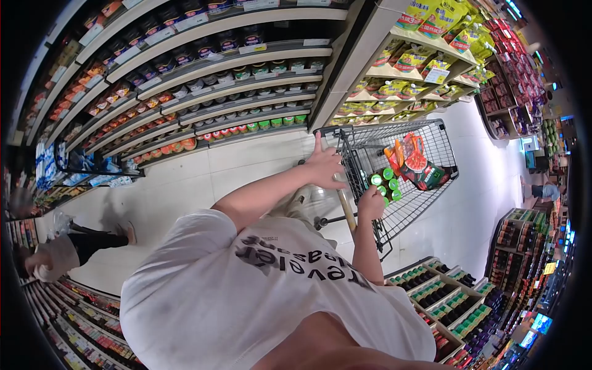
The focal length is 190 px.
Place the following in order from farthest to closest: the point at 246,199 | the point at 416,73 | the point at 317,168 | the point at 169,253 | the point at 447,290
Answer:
the point at 447,290 → the point at 416,73 → the point at 317,168 → the point at 246,199 → the point at 169,253

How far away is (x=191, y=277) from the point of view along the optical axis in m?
0.16

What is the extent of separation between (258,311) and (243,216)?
0.744 ft

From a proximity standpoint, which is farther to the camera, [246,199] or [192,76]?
[192,76]

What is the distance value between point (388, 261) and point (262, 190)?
163.7 centimetres

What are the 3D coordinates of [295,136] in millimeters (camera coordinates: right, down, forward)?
(23, -392, 1420)

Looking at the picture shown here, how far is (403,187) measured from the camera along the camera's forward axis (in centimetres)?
106.0

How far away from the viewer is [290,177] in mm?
489

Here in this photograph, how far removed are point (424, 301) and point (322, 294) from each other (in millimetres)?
1384

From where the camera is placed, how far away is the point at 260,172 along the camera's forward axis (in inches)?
56.35

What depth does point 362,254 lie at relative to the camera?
501mm

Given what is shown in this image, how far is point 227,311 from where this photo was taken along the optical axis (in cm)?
15.2

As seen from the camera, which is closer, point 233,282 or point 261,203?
point 233,282

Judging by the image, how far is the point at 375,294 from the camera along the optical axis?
0.823 ft

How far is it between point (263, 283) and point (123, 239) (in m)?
2.60

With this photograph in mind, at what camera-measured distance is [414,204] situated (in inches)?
32.56

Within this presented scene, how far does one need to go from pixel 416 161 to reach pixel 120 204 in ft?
8.31

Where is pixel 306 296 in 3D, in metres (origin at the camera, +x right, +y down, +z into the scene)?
(0.018, 0.137, 0.213)

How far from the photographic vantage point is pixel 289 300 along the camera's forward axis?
197 mm

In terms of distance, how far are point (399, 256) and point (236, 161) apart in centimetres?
171.2

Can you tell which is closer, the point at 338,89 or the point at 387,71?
the point at 387,71

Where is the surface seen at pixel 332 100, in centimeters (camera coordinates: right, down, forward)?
(20.1, -44.1, 86.2)

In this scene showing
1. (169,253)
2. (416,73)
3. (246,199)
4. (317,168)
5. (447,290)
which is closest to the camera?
(169,253)
